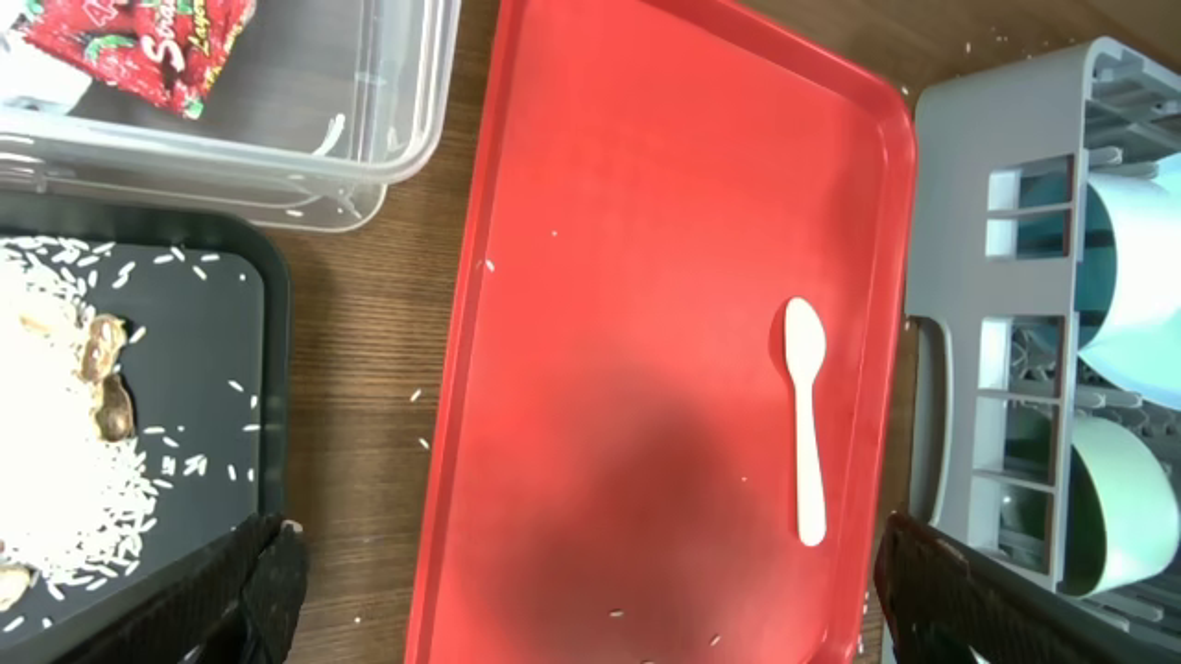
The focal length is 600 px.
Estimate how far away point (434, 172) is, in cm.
27.5
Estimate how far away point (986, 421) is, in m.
0.383
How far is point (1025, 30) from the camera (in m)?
0.487
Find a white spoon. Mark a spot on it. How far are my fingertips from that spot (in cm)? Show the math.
Where the fingertips would meet: pixel (585, 546), depth ≈ 9.5 cm
White spoon: pixel (805, 342), depth ≈ 37.2 cm
Ahead = object depth - fingertip depth = 37.2 - 9.5 = 27.7 cm
Right of the fingertips ≈ 13.4 cm
Down from the fingertips ≈ -2.9 cm
Straight-line distance = sqrt(ahead^2 + right^2 + down^2) = sqrt(27.7^2 + 13.4^2 + (-2.9)^2) = 30.9 cm
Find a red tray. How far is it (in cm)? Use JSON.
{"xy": [694, 159], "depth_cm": 33.7}
